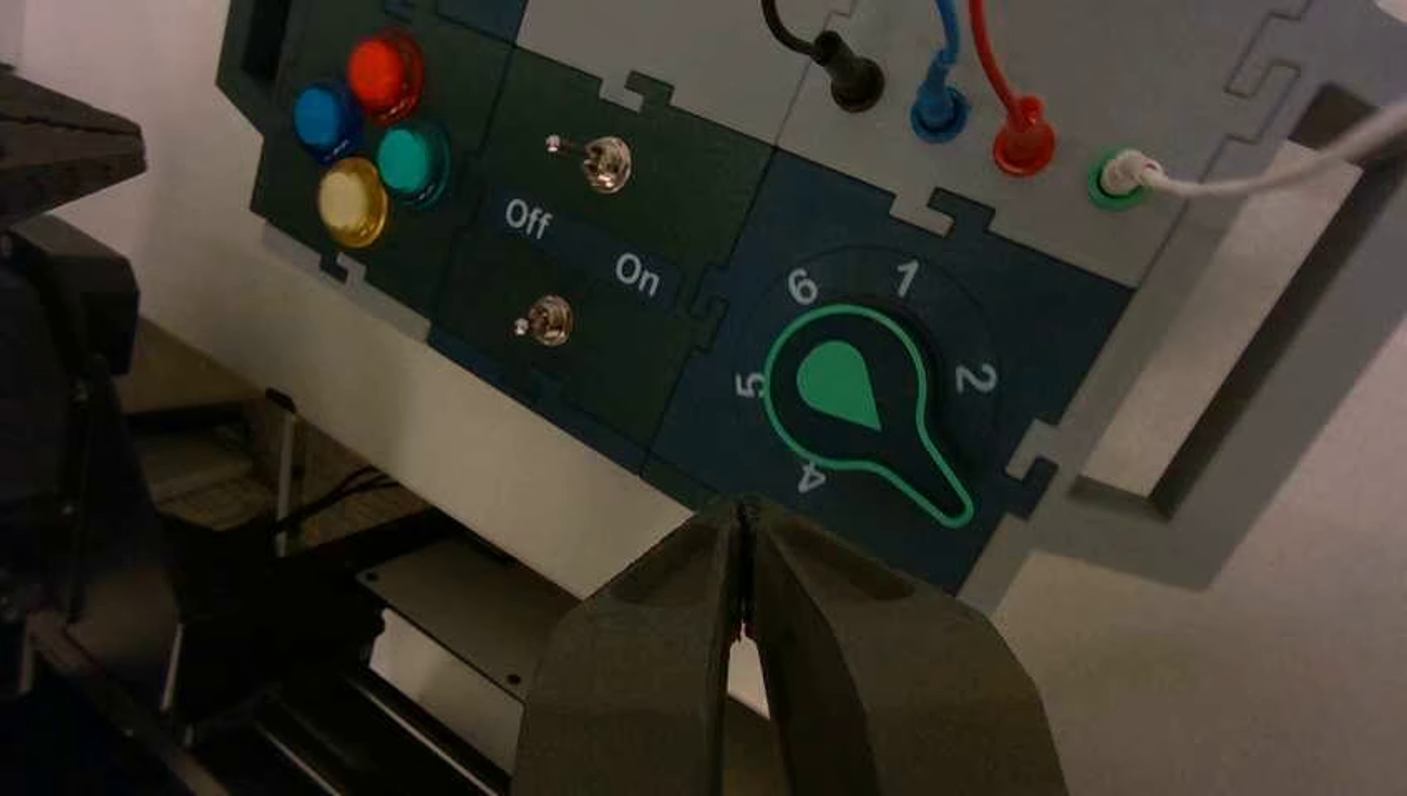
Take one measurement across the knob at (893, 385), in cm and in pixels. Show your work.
Actual span ≈ 3.6 cm
Opposite edges: (854, 470), (915, 339)
Span in pixels = √((915 - 854)² + (470 - 339)²) = 145 px
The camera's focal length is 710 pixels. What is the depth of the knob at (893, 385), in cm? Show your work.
Depth = focal length × actual span / span in pixels = 710 × 3.6 / 145 = 17.6 cm
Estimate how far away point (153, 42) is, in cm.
43.6
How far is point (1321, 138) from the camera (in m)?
0.16
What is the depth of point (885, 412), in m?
0.17
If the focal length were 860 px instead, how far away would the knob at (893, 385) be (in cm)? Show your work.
Depth = focal length × actual span / span in pixels = 860 × 3.6 / 145 = 21.4 cm
